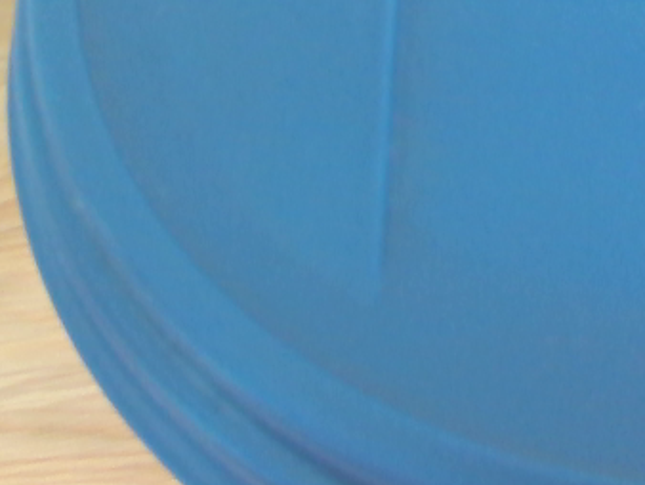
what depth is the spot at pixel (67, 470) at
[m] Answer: About 0.390 m
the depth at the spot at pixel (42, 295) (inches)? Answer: About 16.5 in
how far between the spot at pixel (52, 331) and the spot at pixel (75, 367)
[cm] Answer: About 1.6 cm
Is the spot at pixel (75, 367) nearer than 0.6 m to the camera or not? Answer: Yes
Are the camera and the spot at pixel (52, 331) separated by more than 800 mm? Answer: No
